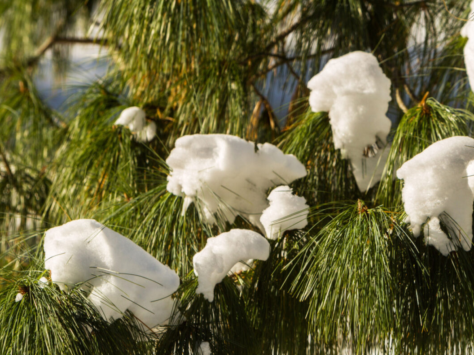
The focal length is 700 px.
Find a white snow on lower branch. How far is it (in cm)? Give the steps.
Position in the image: (228, 175)
Edge pixels: (169, 174), (304, 175)
Apparent size = √((304 - 169)² + (175 - 174)²) = 135 px
Physical size ≈ 17.8 cm
Depth = focal length × physical size / apparent size = 700 × 17.8 / 135 = 92.3 cm
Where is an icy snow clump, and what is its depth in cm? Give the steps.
Position in the image: (355, 111)
Edge pixels: (343, 55), (371, 185)
Apparent size = √((371 - 343)² + (185 - 55)²) = 133 px
Physical size ≈ 18.3 cm
Depth = focal length × physical size / apparent size = 700 × 18.3 / 133 = 96.3 cm
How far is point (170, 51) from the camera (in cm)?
110.0
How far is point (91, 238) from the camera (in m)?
0.796
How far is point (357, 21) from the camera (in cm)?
116.4
